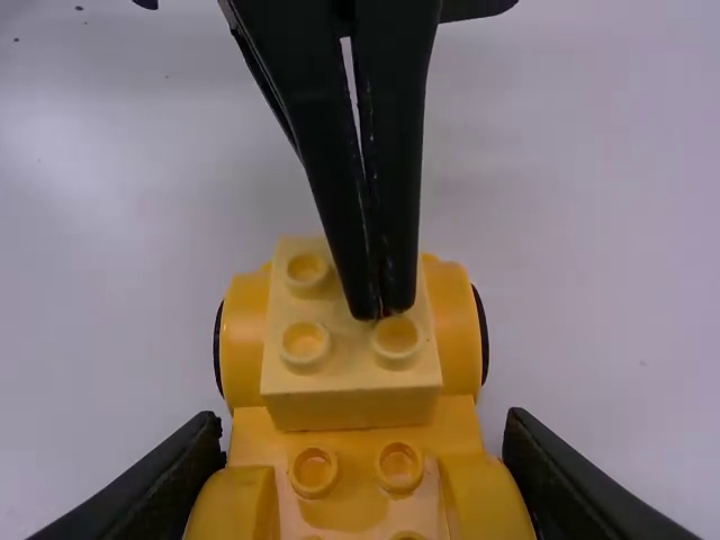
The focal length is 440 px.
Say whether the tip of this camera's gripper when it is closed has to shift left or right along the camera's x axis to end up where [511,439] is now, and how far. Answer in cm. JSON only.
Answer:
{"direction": "right", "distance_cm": 2.9}

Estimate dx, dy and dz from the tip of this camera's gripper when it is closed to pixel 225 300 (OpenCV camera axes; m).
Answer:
(-0.031, -0.029, 0.003)

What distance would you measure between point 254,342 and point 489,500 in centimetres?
5.3

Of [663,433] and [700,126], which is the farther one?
[700,126]

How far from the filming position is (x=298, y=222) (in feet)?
0.508

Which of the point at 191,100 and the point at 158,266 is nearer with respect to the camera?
the point at 158,266

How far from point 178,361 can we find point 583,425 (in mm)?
107

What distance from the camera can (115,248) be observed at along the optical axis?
15.1 cm

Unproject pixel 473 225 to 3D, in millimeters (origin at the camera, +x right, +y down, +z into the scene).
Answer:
(38, -17, 151)

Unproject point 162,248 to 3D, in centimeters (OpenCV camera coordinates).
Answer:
(-6.8, -0.9, 15.0)

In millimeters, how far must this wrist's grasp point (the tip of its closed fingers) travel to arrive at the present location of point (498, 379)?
42

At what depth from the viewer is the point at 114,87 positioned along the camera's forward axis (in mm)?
220

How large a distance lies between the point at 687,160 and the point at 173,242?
194 mm

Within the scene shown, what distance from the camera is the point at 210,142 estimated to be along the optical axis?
0.614 ft

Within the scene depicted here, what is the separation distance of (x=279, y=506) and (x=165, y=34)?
27.4 centimetres

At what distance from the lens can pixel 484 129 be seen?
18.5 centimetres

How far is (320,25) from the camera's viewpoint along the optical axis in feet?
0.191

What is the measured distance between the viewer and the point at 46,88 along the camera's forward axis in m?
0.223

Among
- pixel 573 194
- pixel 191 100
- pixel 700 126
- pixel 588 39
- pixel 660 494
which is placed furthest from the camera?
pixel 588 39

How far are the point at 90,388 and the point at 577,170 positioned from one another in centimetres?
17.8

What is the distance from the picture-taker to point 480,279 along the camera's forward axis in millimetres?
136

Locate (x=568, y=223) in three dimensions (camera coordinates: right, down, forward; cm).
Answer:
(7.1, -1.8, 15.0)

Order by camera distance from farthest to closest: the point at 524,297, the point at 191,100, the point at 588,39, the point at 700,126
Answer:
the point at 588,39
the point at 191,100
the point at 700,126
the point at 524,297

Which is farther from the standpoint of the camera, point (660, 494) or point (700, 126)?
point (700, 126)

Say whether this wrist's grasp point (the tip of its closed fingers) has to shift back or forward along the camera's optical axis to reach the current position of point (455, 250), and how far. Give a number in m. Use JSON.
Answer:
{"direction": "forward", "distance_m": 0.049}

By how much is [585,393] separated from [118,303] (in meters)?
0.136

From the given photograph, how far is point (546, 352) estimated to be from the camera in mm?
120
